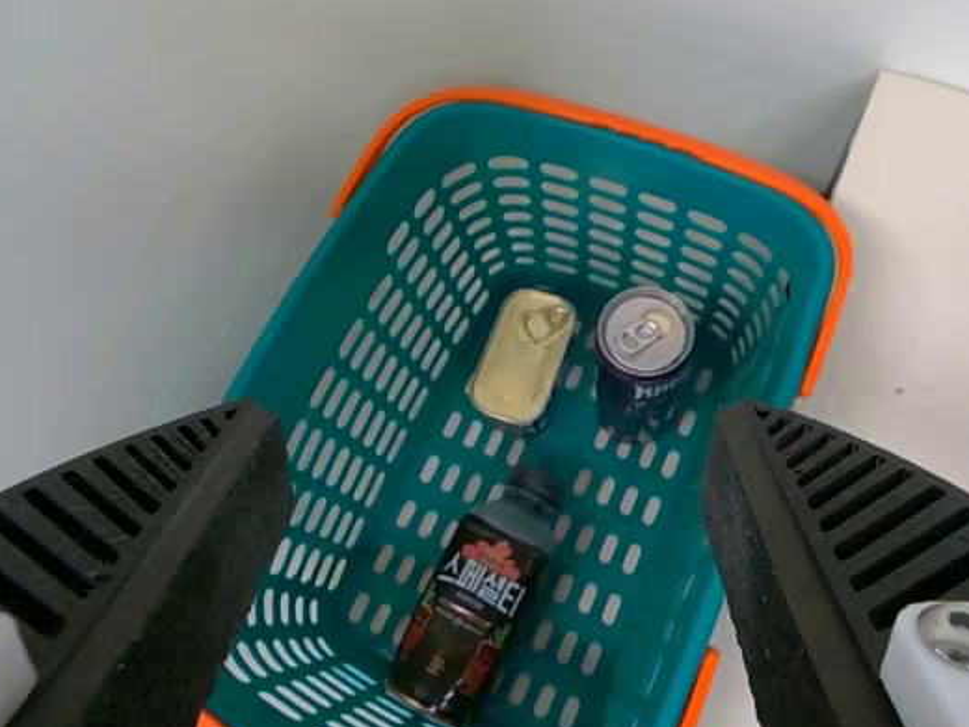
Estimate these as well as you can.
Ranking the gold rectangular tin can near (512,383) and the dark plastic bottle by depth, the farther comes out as the gold rectangular tin can.
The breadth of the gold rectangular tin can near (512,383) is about 2.1 inches.
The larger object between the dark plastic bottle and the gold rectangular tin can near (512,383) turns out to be the dark plastic bottle.
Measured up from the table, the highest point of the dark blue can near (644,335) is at 0.7 inches.
